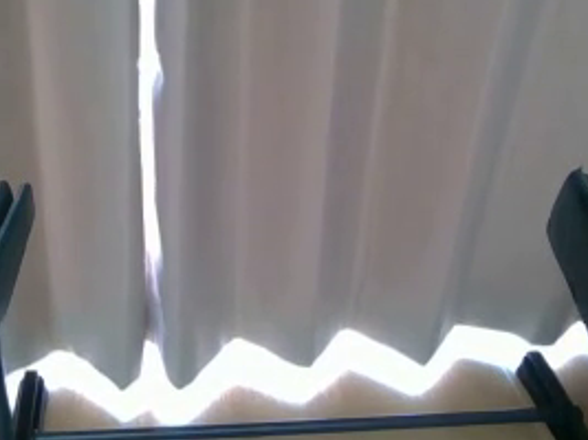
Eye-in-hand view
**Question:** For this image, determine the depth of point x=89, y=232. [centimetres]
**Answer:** about 88.5 centimetres

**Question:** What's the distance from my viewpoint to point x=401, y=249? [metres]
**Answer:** about 0.991 metres

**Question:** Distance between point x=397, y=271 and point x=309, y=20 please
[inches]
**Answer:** about 15.4 inches

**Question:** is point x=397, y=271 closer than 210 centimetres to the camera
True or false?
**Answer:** true

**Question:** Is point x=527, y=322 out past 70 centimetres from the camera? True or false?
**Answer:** true

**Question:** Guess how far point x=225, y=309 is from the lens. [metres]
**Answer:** about 1.008 metres

